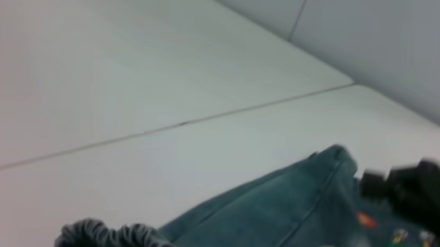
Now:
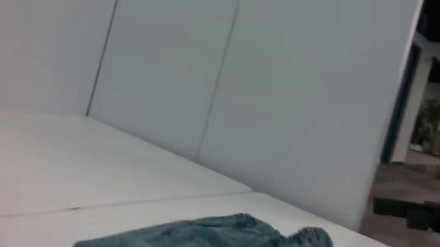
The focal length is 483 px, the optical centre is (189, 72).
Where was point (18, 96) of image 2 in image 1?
out of view
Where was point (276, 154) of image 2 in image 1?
[385, 46]
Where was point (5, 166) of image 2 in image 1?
[103, 61]
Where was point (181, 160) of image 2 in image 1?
[274, 39]
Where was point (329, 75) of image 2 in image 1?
out of view
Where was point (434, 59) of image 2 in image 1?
out of view
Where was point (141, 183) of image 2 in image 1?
[239, 80]
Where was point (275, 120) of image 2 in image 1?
[391, 8]
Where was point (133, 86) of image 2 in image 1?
out of view
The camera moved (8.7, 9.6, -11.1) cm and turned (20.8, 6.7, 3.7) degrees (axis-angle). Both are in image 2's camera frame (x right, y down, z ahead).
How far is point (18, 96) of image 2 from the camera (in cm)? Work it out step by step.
Match in image 1: out of view, so can't triangulate
Depth by eye ≈ 122.8 cm
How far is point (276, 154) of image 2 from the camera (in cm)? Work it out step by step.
Match in image 1: (385, 46)
Lens distortion: small
With the camera's turn undone = (385, 46) rotated by (-20.8, -6.7, -3.7) degrees = (332, 213)
Shift in y = 213 - 154 = 59 px
Pixels from centre = 213 - 72 = 141 px
Depth = (focal length · move down - pixels from centre · move ahead) / shift = (483 · 9.6 - 141 · (-11.1)) / 59 = (4636.8 - (-1565.1)) / 59 = 6201.9 / 59 = 105.1 cm
